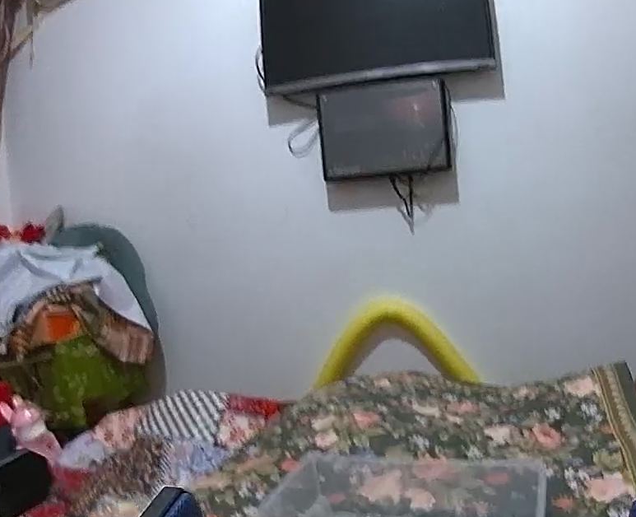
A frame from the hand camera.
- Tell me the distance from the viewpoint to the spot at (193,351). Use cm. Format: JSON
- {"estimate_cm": 188.3}
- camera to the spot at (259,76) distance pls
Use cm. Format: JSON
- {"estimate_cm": 167.9}
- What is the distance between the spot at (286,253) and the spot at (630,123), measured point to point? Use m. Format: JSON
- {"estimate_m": 1.204}
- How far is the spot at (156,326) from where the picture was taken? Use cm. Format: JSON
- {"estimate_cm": 180.6}
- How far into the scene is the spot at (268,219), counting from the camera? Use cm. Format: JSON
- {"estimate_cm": 172.9}
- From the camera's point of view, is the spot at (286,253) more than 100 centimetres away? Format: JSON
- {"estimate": true}
